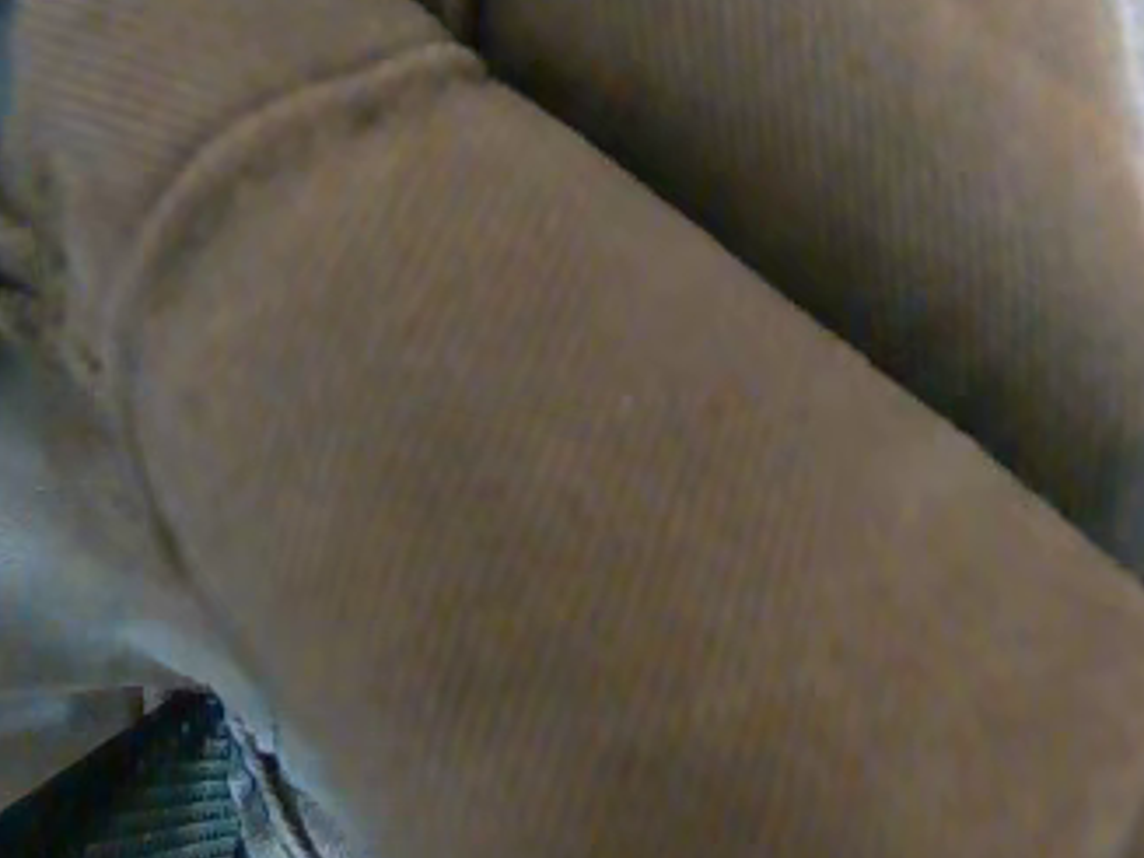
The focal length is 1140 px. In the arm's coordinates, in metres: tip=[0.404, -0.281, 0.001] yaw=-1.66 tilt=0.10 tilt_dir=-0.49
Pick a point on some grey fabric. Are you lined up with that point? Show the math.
Grey fabric: pixel (89, 337)
Where the gripper would land: (582, 735)
Gap right in the image ≈ -0.029 m
Gap up in the image ≈ 0.044 m
Image right, in the arm's axes = (cos(yaw), sin(yaw)) = (cos(-1.66), sin(-1.66)) = (-0.089, -0.996)
Image up, in the arm's axes = (-sin(yaw), cos(yaw)) = (0.996, -0.089)
Move = gap right × image right + gap up × image up = -0.029 × (-0.089, -0.996) + 0.044 × (0.996, -0.089) = (0.046, 0.025) m
Target = tip + move = (0.404, -0.281) + (0.046, 0.025) = (0.450, -0.256) m
Distance to move = √(0.046² + 0.025²) = 0.052 m
Lined up (within 0.02 m)? 0.052 ≥ 0.02, so no
